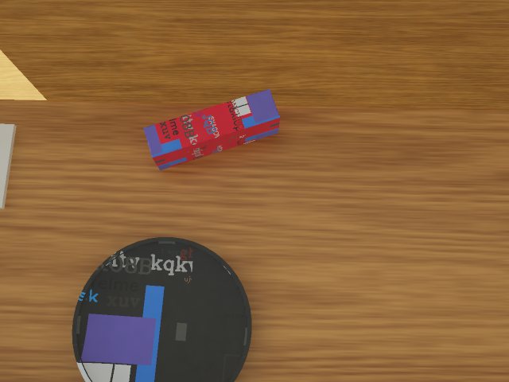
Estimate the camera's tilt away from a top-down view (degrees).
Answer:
14
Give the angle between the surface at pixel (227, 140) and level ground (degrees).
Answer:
90
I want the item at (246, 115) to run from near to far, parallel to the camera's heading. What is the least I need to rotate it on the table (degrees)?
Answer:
72
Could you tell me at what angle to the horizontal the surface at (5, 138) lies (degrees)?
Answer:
0
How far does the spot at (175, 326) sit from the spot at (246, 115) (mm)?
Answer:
168
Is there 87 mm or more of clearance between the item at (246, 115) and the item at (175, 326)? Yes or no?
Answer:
no
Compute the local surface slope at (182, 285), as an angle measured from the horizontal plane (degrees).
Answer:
0
